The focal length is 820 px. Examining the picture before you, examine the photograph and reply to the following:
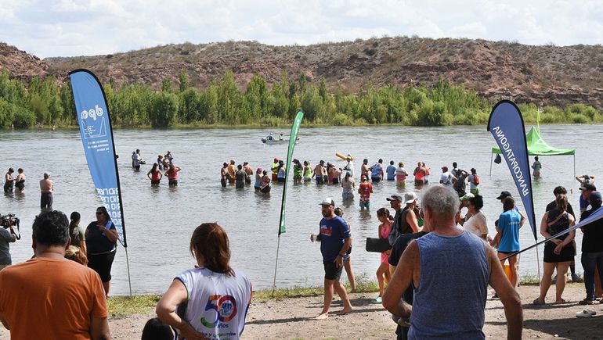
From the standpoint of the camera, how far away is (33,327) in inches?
162

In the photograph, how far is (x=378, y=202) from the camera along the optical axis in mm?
27672

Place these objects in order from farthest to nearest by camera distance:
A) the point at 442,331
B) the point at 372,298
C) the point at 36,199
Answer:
the point at 36,199
the point at 372,298
the point at 442,331

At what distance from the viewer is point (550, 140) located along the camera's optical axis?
65250 mm

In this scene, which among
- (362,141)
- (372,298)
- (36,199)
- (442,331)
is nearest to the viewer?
(442,331)

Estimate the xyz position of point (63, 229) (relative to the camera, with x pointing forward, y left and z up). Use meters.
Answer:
(4.23, 1.23, -0.31)

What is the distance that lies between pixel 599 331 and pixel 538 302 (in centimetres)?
171

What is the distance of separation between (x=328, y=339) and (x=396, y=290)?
452cm

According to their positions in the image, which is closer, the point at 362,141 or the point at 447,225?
the point at 447,225

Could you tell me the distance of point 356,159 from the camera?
47.6m

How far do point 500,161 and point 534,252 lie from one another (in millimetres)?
16632

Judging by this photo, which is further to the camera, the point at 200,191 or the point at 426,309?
the point at 200,191

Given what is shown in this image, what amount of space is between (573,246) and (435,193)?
6.27m

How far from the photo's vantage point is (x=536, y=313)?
9.49 meters

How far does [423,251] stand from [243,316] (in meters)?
1.00

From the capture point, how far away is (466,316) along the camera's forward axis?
4.10 m

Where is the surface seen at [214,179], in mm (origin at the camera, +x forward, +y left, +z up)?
(37250, 3971, -427)

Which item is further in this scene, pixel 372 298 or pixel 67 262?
pixel 372 298

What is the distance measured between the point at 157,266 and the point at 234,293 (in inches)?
480

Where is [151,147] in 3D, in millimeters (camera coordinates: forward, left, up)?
(61125, 11190, 1695)

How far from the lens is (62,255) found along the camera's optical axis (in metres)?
4.24

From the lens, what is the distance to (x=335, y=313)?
10.0 m

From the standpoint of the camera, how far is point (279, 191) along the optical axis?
32.3m
